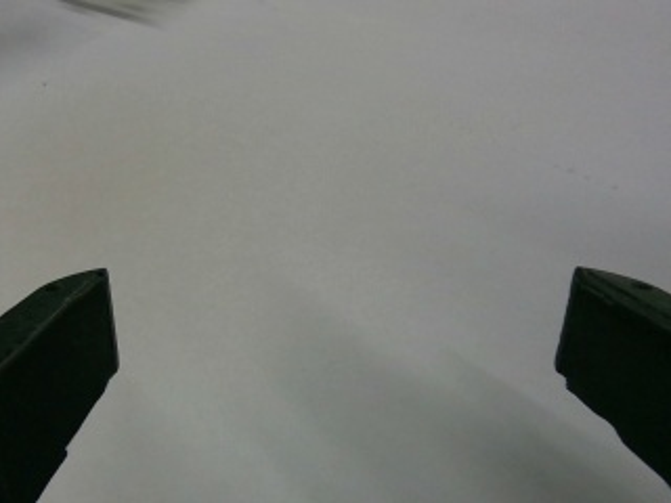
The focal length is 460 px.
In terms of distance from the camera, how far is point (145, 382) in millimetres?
148

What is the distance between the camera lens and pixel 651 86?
0.651 feet

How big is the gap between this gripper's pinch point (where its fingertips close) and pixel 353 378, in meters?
0.042

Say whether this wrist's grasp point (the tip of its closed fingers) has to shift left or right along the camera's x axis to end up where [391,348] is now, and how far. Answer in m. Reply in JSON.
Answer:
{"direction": "right", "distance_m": 0.019}

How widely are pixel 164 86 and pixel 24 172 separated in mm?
97

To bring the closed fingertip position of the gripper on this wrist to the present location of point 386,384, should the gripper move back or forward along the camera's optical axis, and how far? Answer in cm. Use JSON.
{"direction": "forward", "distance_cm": 2.3}

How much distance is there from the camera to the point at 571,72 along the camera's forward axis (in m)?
0.214

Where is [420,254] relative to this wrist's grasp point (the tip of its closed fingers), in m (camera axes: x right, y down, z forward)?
(0.031, -0.005, 0.051)

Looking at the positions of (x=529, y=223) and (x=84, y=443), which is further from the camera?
(x=529, y=223)

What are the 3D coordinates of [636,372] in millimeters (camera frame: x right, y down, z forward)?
(49, 20, 79)

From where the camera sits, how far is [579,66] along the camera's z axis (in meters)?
0.216

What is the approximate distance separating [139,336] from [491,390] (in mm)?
119

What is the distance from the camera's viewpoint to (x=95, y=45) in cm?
34.4

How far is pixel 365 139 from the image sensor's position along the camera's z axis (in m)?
0.209

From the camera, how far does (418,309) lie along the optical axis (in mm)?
150

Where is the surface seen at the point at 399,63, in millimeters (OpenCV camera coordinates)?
(33, -99, 243)

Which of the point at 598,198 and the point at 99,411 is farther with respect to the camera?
the point at 598,198

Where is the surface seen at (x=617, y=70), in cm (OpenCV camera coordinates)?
(12.2, -7.9, 20.9)

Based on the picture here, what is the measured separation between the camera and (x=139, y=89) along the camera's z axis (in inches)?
11.04

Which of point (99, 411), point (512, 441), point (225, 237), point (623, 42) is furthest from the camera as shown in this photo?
point (623, 42)

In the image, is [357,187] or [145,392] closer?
[145,392]

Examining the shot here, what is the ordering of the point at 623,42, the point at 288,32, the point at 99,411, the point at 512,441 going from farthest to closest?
the point at 288,32
the point at 623,42
the point at 99,411
the point at 512,441

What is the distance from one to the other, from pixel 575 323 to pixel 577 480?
5.0cm

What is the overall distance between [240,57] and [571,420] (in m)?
0.259

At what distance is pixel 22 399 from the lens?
0.195ft

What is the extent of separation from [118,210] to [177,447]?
0.400ft
